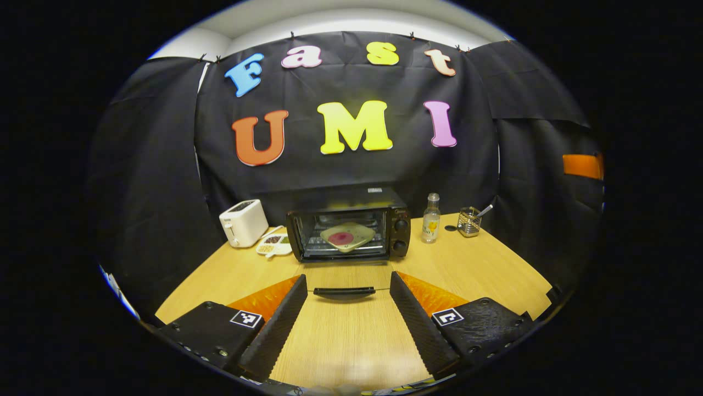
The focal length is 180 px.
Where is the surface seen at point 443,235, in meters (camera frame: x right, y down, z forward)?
(0.340, 0.134, 0.559)

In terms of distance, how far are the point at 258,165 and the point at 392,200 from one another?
63.2 centimetres

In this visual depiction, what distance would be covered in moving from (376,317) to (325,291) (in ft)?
0.41

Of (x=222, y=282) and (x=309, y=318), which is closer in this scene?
(x=309, y=318)

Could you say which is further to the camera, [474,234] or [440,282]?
[474,234]

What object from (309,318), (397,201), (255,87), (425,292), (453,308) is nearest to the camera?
(453,308)

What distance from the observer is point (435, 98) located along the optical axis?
66.3cm

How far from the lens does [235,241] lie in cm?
53.8

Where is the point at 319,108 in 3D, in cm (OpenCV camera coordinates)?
(-13.4, -48.8, 68.7)

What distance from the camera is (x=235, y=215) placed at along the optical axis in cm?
52.1

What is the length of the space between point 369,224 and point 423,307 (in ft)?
1.68

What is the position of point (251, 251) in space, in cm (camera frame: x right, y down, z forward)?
(-35.7, 20.2, 55.0)

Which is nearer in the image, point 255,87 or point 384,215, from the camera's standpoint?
point 384,215

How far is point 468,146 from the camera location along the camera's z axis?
724 millimetres

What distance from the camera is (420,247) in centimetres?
51.1

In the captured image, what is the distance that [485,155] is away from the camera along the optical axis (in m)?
0.73

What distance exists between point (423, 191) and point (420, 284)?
75.3cm

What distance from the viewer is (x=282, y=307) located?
86 mm

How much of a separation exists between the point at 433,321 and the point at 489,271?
462 mm

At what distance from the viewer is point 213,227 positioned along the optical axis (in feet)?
2.40

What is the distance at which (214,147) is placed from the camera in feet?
2.17

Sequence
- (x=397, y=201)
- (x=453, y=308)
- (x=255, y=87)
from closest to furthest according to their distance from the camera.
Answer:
(x=453, y=308) → (x=397, y=201) → (x=255, y=87)

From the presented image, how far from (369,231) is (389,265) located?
0.13 meters
